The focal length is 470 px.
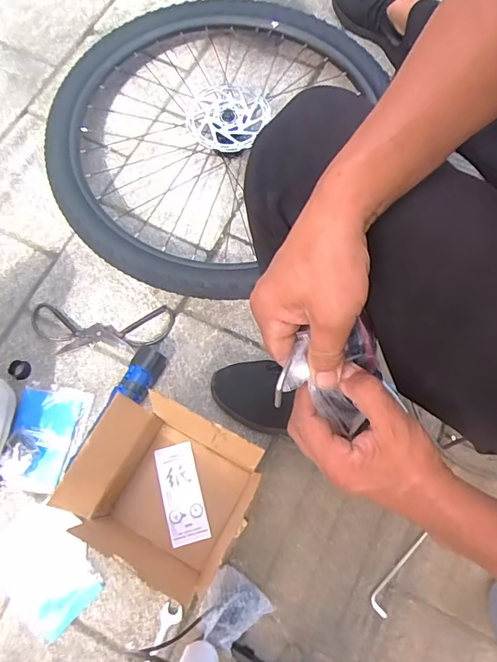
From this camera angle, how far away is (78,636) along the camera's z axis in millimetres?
681

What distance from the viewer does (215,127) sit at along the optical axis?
836 mm

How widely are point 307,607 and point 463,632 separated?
23.7 cm

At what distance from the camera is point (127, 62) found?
3.087 feet

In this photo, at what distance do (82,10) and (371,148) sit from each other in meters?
1.011

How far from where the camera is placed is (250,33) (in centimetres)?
97.9

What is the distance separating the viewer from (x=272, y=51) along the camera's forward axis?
1.003 meters

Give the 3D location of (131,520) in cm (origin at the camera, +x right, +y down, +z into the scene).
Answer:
(-18.2, 29.3, 72.2)

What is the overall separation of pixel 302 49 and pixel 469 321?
2.780 ft

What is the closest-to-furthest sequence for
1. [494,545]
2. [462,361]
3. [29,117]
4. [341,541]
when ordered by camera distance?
[494,545]
[462,361]
[341,541]
[29,117]

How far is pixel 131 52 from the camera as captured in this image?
0.930 meters

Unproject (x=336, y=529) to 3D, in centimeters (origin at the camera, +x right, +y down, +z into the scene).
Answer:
(13.9, 31.3, 73.6)

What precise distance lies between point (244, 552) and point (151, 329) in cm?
39.4

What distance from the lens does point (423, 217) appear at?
360 mm

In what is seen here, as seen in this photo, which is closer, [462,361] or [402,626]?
[462,361]

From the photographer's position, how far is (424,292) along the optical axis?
0.375m

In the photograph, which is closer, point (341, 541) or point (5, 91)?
point (341, 541)

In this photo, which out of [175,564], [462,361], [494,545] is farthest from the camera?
[175,564]

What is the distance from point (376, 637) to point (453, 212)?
2.090 ft

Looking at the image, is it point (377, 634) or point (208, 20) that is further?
point (208, 20)

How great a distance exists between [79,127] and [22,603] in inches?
31.70

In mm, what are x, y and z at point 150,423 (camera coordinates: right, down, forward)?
(-144, 136, 685)

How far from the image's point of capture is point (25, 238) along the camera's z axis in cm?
86.2
